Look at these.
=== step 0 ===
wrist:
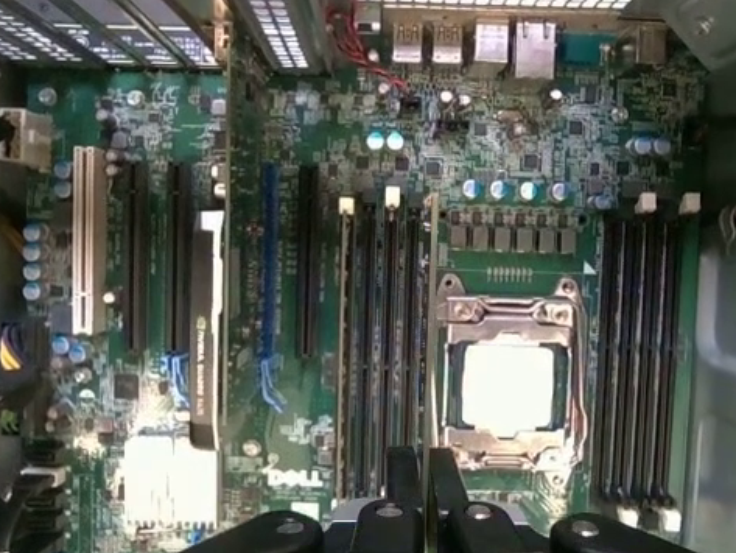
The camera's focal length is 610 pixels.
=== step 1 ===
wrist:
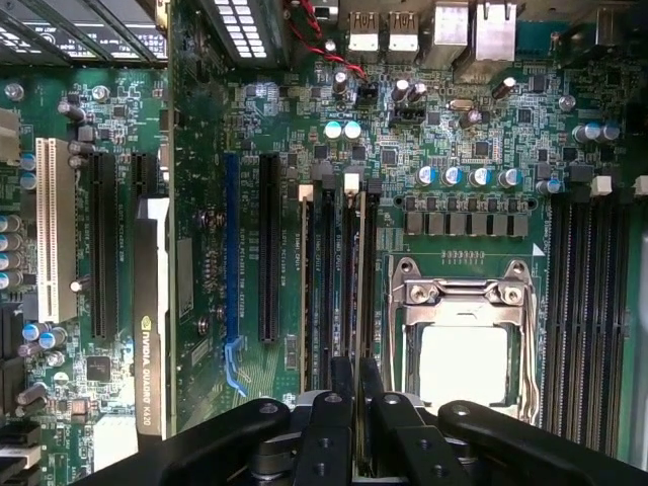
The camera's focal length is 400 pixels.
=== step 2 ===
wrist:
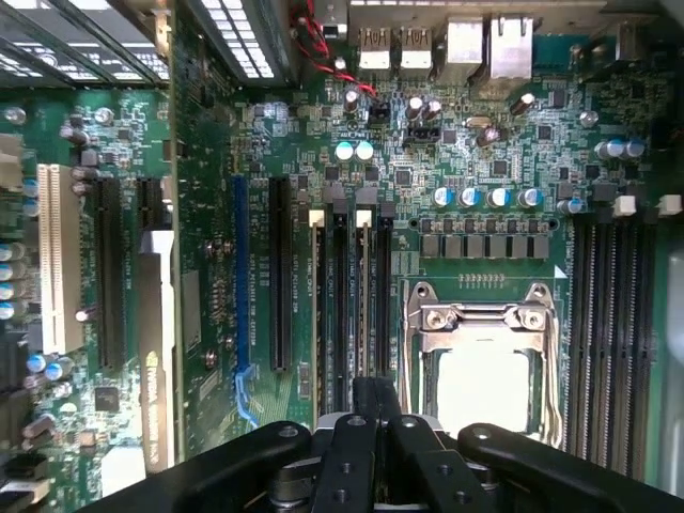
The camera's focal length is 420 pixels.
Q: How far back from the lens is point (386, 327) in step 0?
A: Looking through the camera, point (386, 327) in step 0 is about 291 millimeters away.
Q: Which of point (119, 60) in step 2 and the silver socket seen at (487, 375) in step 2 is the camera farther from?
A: Looking at point (119, 60) in step 2 and the silver socket seen at (487, 375) in step 2, the one further back is the silver socket seen at (487, 375) in step 2.
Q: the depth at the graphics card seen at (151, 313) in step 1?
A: The graphics card seen at (151, 313) in step 1 sits 129 millimeters from the camera.
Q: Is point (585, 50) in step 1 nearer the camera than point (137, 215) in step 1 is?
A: no
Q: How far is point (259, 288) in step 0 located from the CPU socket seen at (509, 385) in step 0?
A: The segment joining point (259, 288) in step 0 and the CPU socket seen at (509, 385) in step 0 has a length of 124 millimeters.
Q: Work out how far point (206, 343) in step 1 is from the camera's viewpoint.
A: The estimated depth of point (206, 343) in step 1 from the camera is 159 millimeters.
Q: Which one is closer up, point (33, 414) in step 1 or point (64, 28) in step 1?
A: Checking point (33, 414) in step 1 against point (64, 28) in step 1, the one with less depth is point (64, 28) in step 1.
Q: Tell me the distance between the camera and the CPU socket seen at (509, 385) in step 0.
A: The CPU socket seen at (509, 385) in step 0 is at a depth of 287 millimeters.
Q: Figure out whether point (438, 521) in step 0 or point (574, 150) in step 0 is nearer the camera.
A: In the depth comparison of point (574, 150) in step 0 and point (438, 521) in step 0, the closer one is point (438, 521) in step 0.
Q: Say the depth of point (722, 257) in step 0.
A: Looking through the camera, point (722, 257) in step 0 is about 277 millimeters away.
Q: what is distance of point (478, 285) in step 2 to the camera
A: From where the picture was taken, point (478, 285) in step 2 is about 201 millimeters away.
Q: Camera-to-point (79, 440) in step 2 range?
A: Seen from the camera, point (79, 440) in step 2 lies at a depth of 206 millimeters.
